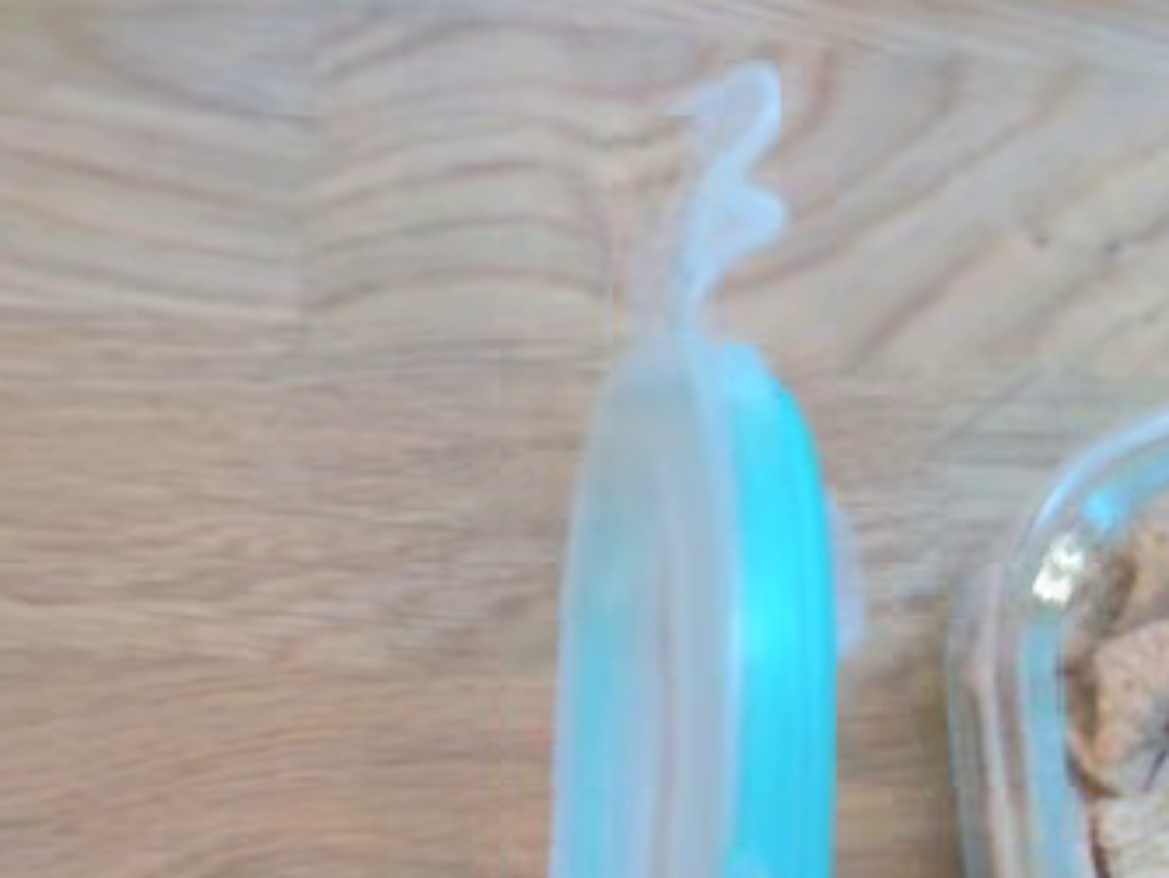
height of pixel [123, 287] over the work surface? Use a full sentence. Pixel [123, 287] is 0.0 centimeters above the work surface.
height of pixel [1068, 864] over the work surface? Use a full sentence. Relative to the work surface, the height of pixel [1068, 864] is 3.6 centimeters.
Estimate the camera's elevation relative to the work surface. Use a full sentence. The lens's height over the work surface is 31.3 centimeters.
